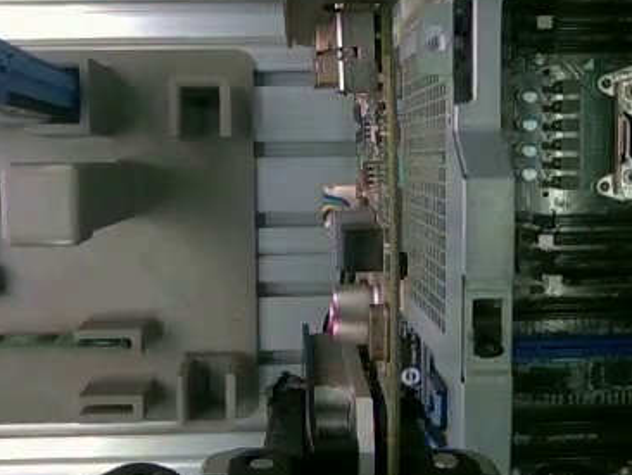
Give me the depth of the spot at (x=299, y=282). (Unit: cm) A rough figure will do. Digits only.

39

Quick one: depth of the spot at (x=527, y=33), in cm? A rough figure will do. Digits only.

36

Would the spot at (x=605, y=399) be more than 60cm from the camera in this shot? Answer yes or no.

No

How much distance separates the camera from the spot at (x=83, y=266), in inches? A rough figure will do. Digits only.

15

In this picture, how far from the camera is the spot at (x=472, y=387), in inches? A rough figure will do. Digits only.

9

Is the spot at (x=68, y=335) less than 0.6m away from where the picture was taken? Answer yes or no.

Yes

